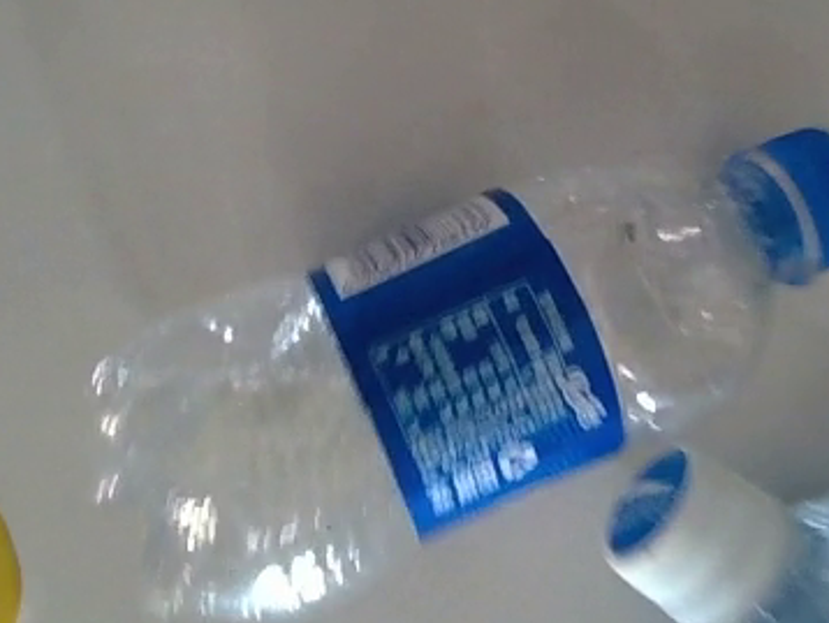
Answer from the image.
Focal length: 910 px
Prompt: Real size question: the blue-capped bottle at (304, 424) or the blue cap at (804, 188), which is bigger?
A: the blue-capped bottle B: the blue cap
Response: A: the blue-capped bottle

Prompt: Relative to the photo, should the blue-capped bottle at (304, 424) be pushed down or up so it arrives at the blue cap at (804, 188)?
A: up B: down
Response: A: up

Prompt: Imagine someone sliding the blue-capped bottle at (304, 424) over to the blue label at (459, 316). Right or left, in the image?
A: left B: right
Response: B: right

